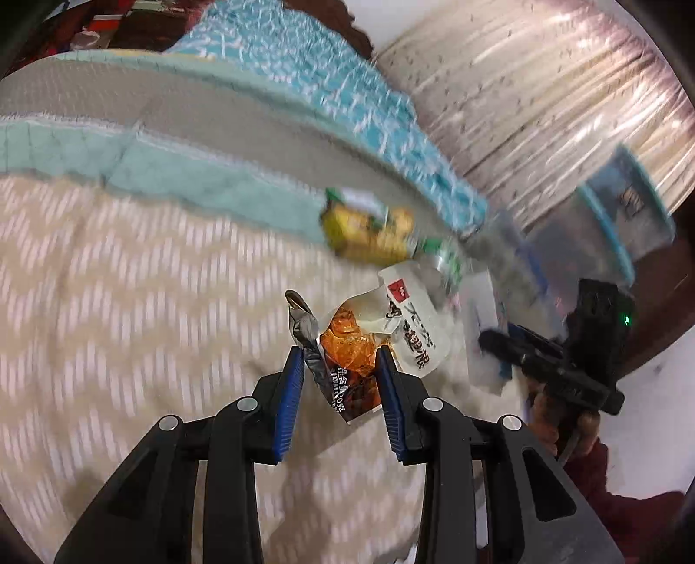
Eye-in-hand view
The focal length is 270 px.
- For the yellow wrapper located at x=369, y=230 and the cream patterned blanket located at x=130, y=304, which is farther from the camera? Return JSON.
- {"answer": "yellow wrapper"}
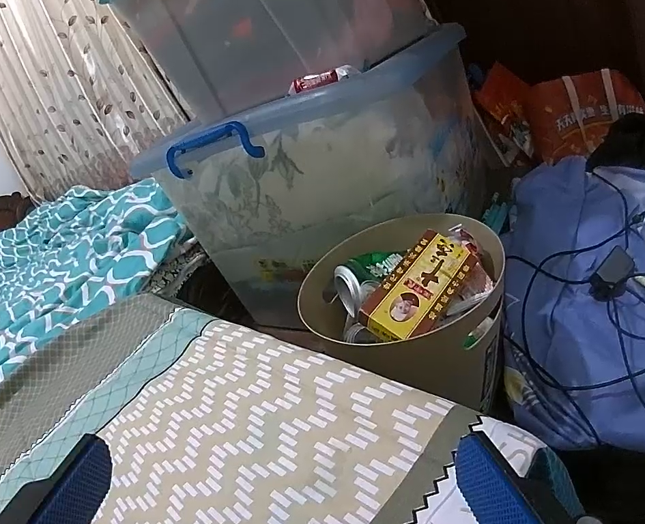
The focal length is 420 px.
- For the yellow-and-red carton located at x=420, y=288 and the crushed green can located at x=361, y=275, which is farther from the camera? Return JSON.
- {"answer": "crushed green can"}
